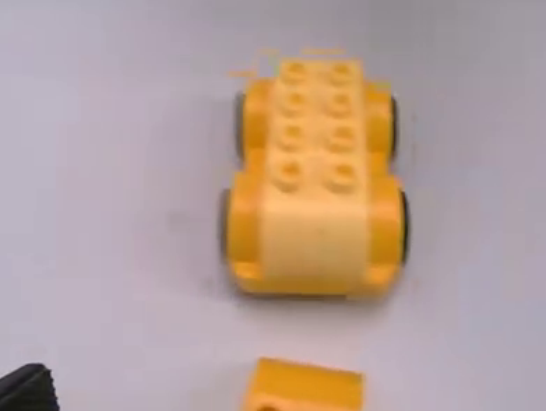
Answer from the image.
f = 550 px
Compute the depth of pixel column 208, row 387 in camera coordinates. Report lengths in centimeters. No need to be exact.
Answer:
17
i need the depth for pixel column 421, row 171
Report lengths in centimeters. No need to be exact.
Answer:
22
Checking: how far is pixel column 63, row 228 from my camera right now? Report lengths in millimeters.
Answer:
210
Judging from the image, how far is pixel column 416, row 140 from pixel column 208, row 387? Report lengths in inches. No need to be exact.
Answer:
5
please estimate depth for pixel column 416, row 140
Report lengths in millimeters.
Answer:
228
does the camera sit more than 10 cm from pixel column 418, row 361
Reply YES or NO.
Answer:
YES
